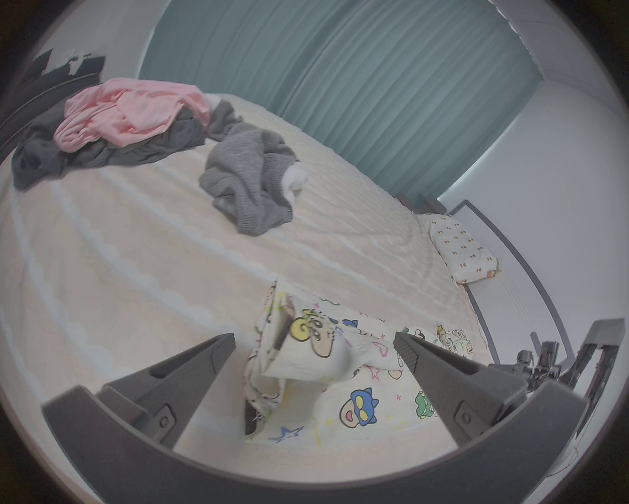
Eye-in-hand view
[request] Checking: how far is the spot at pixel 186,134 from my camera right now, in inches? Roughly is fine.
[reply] 9 inches
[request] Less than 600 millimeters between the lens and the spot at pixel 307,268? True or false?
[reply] true
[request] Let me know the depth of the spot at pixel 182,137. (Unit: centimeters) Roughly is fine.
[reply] 23 centimeters
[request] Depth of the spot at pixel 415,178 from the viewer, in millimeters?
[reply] 1405 millimeters
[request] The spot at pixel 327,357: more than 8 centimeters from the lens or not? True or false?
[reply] true
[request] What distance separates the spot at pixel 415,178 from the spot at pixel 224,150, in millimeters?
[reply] 1734 millimeters
